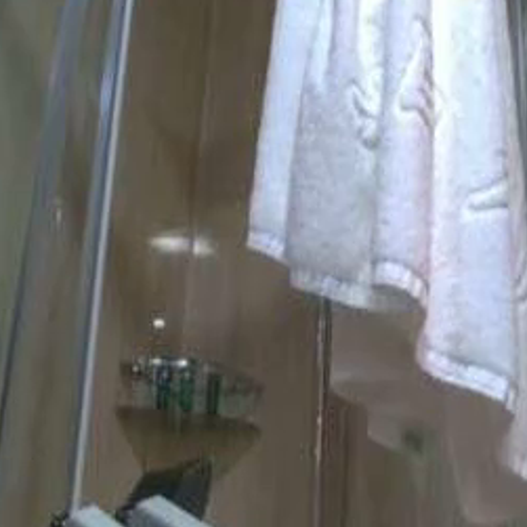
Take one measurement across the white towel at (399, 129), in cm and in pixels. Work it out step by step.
Real span ≈ 27.1 cm
Edge pixels: (260, 139), (517, 121)
Apparent span = √((517 - 260)² + (139 - 121)²) = 258 px
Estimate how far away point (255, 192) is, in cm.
73.5
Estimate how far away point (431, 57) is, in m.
0.646
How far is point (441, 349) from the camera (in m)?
0.608
